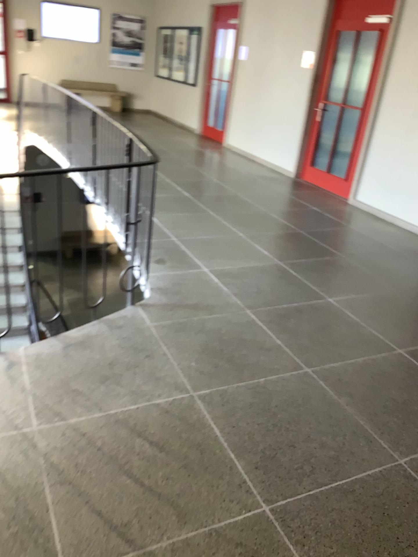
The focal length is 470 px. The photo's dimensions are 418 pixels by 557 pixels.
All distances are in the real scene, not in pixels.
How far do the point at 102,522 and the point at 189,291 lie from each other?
6.09ft

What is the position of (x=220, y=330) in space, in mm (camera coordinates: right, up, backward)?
(61, -328, -2859)

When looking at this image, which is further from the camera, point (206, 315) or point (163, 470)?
point (206, 315)

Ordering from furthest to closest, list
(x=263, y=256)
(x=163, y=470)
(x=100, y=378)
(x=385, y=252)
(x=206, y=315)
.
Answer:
(x=385, y=252), (x=263, y=256), (x=206, y=315), (x=100, y=378), (x=163, y=470)

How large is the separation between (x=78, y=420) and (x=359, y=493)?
120cm

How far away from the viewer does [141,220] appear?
3.04 meters

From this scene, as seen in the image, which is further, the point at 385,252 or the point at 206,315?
the point at 385,252

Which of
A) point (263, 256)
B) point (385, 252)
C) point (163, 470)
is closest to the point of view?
point (163, 470)

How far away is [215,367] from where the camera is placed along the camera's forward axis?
8.23 ft

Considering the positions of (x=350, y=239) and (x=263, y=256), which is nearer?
(x=263, y=256)

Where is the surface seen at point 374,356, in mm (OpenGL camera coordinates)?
(973, -473, -2773)

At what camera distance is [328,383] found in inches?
98.3

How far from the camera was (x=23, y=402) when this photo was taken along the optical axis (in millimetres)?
2104

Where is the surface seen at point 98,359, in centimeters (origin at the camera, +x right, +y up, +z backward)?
(-59, -43, -246)

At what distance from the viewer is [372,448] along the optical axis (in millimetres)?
2084

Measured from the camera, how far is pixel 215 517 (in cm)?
168

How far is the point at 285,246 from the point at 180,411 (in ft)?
8.28

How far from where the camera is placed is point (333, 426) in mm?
2189

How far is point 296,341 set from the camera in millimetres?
2846

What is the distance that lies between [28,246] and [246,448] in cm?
141

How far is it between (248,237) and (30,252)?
2483 mm

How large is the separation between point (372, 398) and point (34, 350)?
177cm

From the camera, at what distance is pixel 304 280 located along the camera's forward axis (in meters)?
3.69
